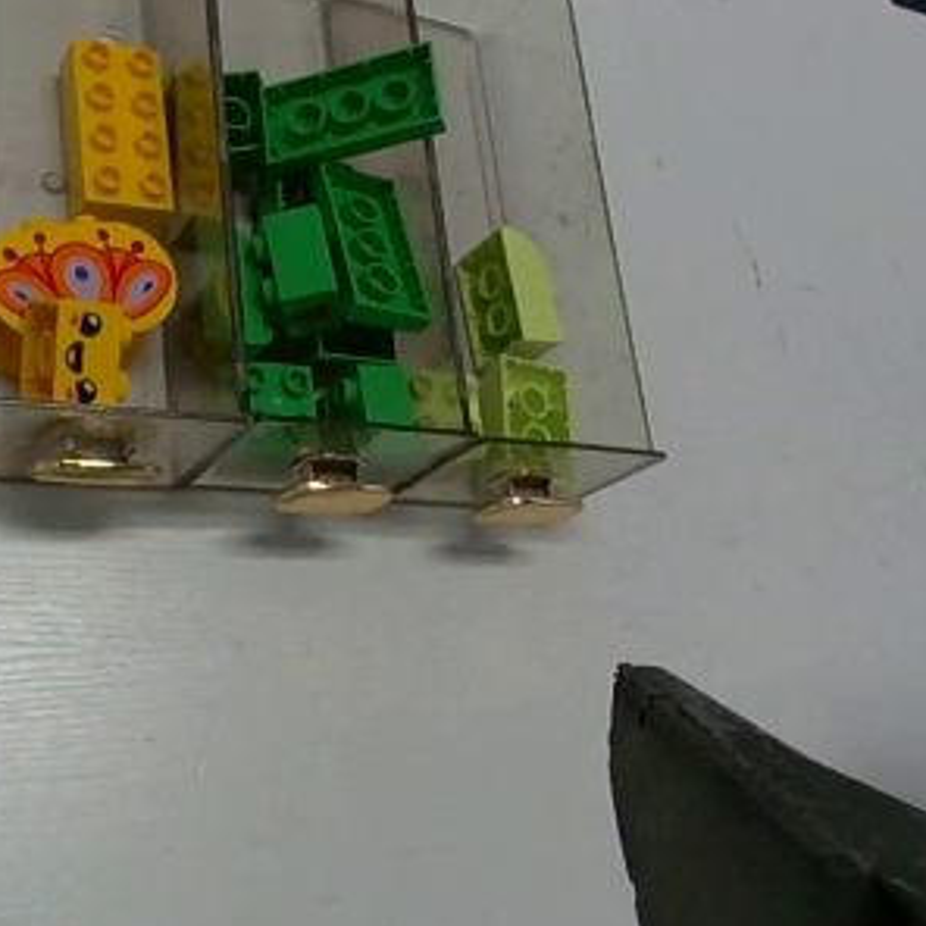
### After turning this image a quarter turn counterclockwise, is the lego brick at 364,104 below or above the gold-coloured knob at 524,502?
below

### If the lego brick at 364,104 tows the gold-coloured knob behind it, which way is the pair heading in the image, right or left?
left

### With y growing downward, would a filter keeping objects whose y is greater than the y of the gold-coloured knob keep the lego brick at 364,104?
no

